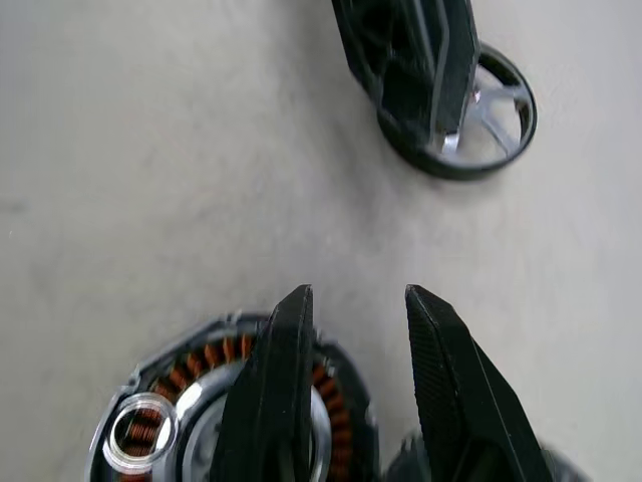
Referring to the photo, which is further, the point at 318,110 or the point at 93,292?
the point at 318,110

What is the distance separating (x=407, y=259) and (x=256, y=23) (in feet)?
0.431

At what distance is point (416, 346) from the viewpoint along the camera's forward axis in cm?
8.9

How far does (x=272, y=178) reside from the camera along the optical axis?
168 mm

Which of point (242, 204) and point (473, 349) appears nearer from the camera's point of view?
point (473, 349)

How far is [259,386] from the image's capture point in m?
0.068

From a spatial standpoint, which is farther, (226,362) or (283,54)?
(283,54)

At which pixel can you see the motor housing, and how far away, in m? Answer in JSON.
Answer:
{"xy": [242, 421], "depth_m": 0.062}

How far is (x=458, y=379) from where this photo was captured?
0.068 m

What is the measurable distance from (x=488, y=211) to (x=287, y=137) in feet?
0.398

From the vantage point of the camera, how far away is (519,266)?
21.8cm

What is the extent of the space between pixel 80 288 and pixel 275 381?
90mm

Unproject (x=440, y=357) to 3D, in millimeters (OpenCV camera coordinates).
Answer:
(23, 22, 73)

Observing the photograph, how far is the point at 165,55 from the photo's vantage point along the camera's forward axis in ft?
0.522

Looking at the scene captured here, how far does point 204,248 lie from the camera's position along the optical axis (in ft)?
0.483

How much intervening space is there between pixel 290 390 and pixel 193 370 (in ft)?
0.208

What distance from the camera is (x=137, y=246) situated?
137 millimetres

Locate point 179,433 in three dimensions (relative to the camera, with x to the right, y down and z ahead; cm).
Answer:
(-3.9, 5.5, 11.1)
